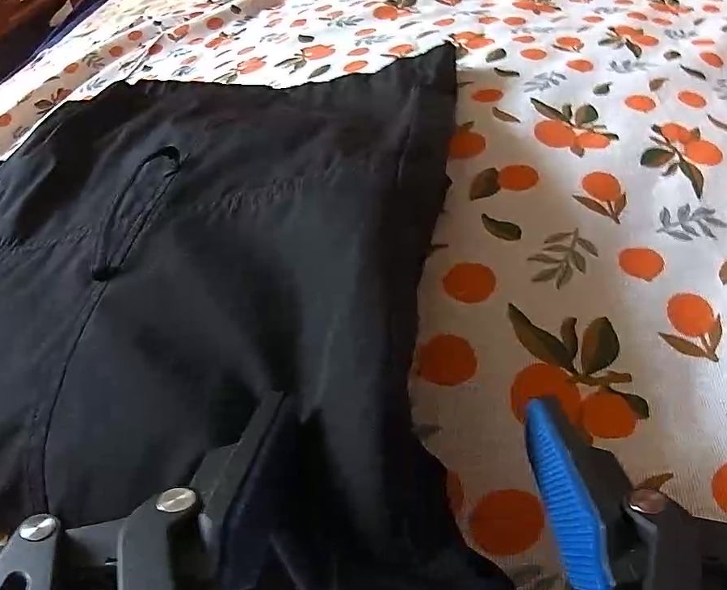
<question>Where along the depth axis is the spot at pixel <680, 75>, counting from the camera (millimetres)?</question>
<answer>262 mm</answer>
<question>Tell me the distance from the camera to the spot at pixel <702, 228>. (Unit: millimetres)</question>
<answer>182 mm</answer>
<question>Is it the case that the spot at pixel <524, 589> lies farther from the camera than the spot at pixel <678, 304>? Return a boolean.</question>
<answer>false</answer>
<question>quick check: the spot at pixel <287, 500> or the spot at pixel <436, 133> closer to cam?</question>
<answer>the spot at pixel <287, 500></answer>
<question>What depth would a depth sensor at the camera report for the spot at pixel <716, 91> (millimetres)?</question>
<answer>246 mm</answer>
